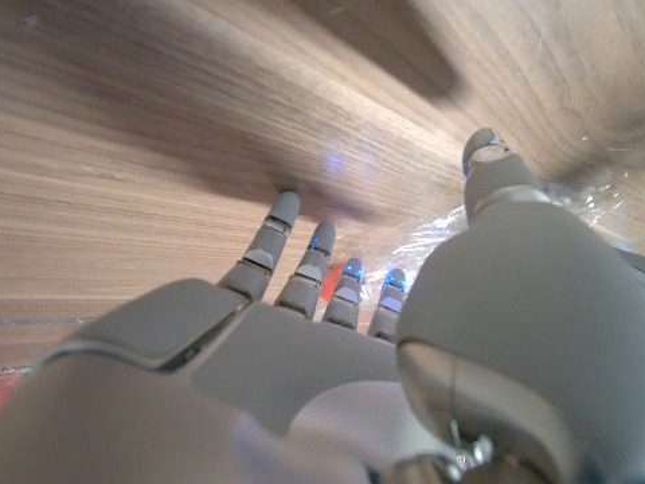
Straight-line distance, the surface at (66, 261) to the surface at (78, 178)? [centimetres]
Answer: About 10cm
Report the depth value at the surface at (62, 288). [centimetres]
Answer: About 27cm
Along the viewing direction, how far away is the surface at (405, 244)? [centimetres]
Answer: About 27cm
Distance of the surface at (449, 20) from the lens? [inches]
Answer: About 4in
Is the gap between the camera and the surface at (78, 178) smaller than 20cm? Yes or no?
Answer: Yes
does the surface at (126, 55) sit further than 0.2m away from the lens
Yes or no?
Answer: No
